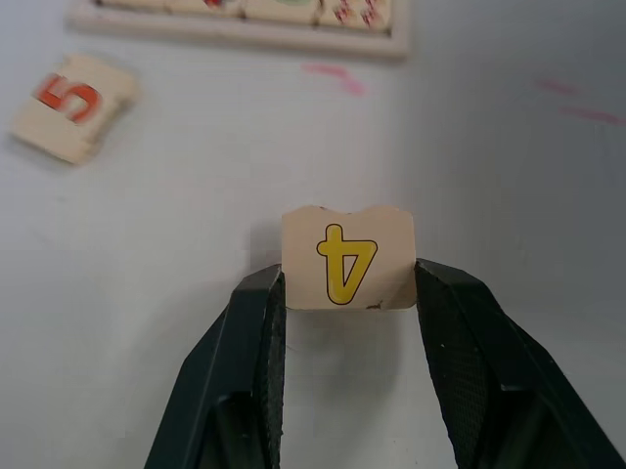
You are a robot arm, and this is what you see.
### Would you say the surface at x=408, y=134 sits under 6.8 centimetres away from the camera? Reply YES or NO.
NO

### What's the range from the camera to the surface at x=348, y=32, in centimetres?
14.4 centimetres

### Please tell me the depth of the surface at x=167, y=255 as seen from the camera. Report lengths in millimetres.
111 millimetres

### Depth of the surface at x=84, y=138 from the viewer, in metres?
0.122 metres

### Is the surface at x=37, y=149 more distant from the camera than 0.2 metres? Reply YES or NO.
NO

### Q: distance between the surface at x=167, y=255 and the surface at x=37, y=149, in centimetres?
5.8 centimetres

